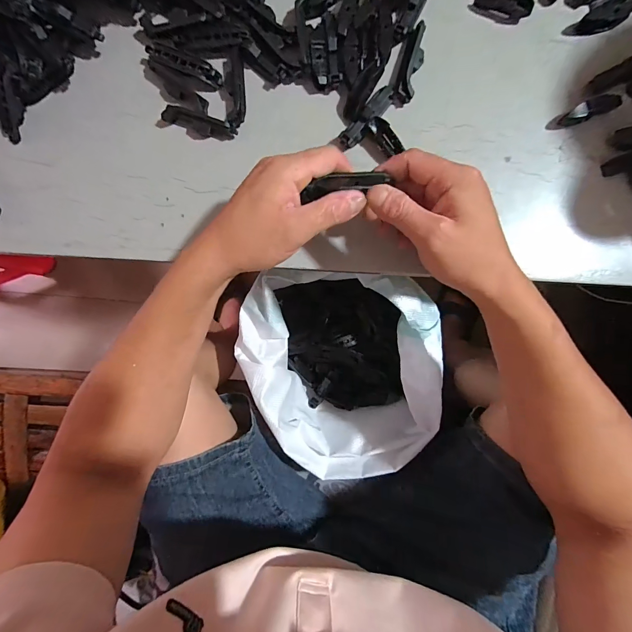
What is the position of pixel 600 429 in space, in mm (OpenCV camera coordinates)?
(233, 93, 270)

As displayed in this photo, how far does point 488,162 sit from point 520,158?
32 millimetres

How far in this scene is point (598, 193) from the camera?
0.324 metres

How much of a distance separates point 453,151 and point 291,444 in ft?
1.335

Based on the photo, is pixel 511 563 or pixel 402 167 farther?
pixel 511 563

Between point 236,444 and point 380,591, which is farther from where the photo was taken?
point 236,444

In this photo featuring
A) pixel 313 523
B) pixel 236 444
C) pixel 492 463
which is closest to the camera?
pixel 492 463

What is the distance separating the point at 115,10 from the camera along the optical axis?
327mm

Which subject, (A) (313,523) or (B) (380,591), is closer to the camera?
(B) (380,591)

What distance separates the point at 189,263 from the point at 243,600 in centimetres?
26.0

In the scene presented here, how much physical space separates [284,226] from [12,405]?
0.700 m

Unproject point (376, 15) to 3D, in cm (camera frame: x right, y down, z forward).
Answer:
(5.8, -28.9, 31.6)

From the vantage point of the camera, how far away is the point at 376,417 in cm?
53.2

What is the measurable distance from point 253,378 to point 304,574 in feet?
0.739

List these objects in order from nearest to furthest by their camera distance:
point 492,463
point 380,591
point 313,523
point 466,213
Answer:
1. point 466,213
2. point 380,591
3. point 492,463
4. point 313,523

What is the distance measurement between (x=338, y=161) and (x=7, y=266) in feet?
3.454

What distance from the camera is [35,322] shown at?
3.186 feet

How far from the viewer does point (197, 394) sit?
410 millimetres

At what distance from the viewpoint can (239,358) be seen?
0.454m

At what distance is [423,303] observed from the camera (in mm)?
424

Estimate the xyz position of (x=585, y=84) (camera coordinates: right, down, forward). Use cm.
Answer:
(25.8, -22.1, 31.6)

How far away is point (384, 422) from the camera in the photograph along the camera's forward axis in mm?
518

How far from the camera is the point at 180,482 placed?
0.369 m
